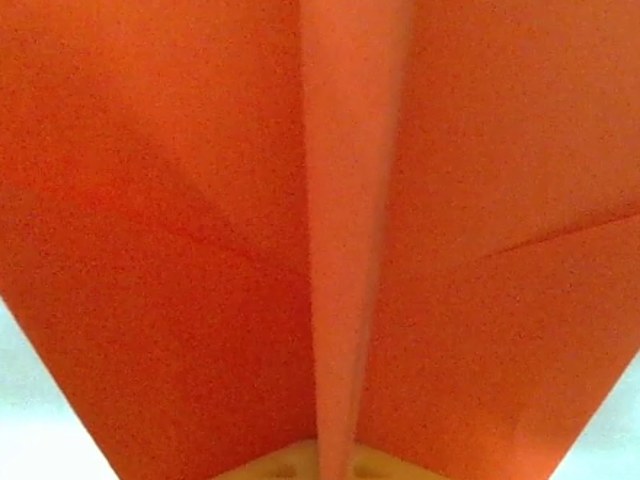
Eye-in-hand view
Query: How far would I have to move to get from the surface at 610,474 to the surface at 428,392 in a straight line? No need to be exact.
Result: 4cm
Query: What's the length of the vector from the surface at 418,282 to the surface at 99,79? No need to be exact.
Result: 5cm
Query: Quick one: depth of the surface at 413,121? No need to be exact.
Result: 8cm
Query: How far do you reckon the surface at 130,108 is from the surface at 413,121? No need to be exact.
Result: 4cm
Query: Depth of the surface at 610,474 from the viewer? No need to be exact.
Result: 10cm
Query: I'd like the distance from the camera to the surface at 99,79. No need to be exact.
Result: 8cm
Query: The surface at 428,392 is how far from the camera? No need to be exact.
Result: 9cm
